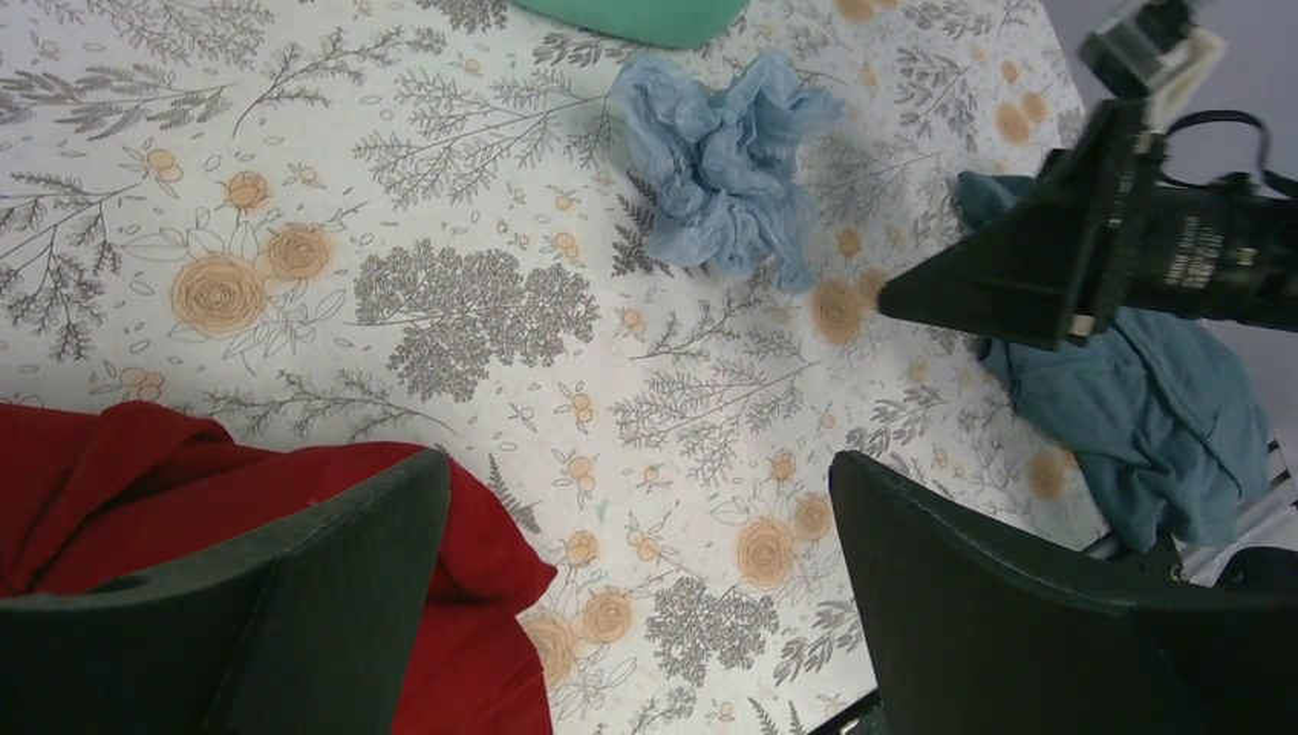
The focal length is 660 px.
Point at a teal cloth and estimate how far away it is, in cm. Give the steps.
Pixel: (1142, 401)
Edge pixels: (1081, 466), (1226, 347)
Apparent size = sqrt((1226 - 1081)^2 + (466 - 347)^2) = 188 px
Real size: about 15.5 cm
Distance from the camera = focal length * real size / apparent size = 660 * 15.5 / 188 = 54.4 cm
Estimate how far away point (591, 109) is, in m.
0.410
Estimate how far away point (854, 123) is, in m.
0.495
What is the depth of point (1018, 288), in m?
0.284
